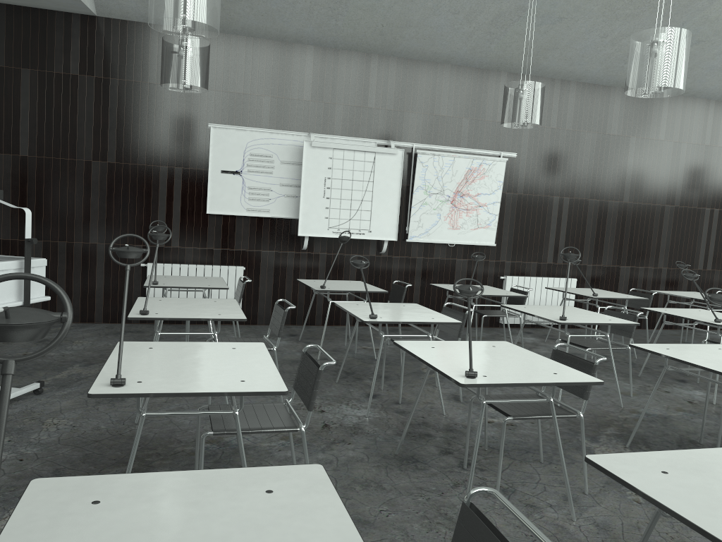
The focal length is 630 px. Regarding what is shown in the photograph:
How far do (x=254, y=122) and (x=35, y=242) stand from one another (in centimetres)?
364

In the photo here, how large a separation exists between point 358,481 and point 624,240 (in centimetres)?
667

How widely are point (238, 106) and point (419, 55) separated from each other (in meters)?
2.24

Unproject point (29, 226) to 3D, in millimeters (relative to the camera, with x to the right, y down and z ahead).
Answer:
(-2063, -278, 3888)

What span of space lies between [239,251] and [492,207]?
3.17 m

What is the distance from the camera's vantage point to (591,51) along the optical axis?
746 cm

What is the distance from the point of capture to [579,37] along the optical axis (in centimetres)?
715

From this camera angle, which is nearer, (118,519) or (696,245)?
(118,519)

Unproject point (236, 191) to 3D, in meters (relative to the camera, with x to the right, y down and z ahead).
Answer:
(-1.41, -0.90, 7.06)

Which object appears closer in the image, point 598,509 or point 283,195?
point 598,509

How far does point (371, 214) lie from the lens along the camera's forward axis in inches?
288

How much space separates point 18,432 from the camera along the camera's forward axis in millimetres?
3533

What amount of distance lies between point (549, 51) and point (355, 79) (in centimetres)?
234

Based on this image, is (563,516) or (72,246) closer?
(563,516)

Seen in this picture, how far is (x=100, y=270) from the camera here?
22.3 ft

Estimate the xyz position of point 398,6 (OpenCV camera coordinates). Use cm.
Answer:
(39, -277, 655)

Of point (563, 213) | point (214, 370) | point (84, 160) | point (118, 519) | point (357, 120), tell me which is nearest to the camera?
point (118, 519)

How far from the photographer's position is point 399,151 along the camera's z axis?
7.35m

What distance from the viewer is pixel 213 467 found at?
3.22 meters

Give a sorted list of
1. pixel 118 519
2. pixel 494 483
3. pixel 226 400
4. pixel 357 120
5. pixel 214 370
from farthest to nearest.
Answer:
pixel 357 120 → pixel 226 400 → pixel 494 483 → pixel 214 370 → pixel 118 519

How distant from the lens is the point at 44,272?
13.6 feet

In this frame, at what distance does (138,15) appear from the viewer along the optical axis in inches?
260

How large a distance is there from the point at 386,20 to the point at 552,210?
129 inches
